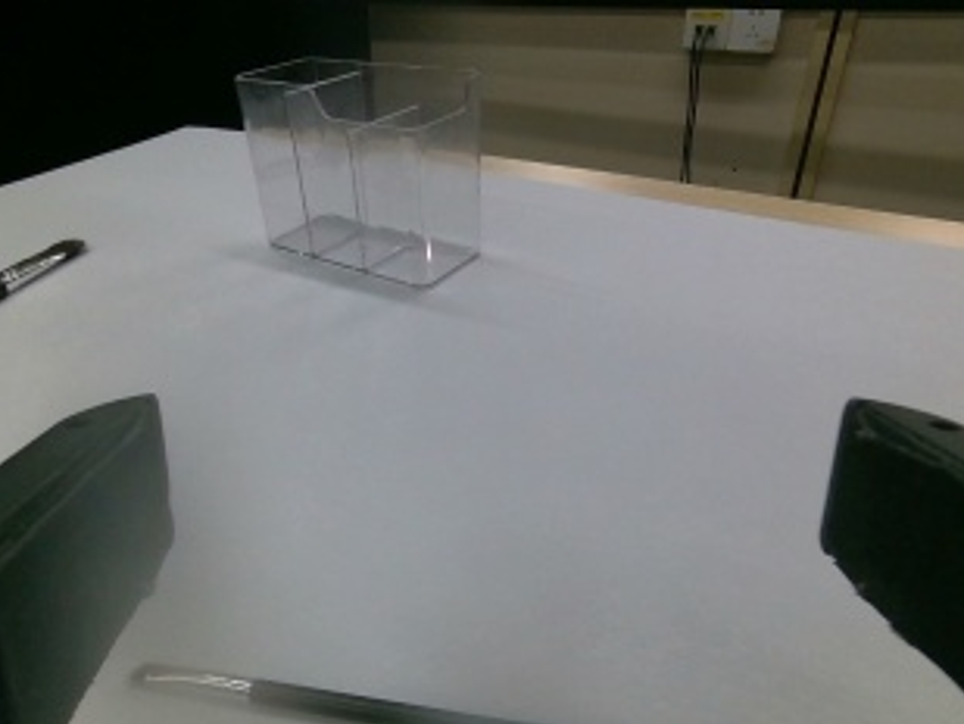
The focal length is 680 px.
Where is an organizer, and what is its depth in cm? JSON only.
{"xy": [363, 129], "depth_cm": 32.9}
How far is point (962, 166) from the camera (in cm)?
120.0
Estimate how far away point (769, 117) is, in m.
1.337
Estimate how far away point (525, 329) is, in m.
0.324
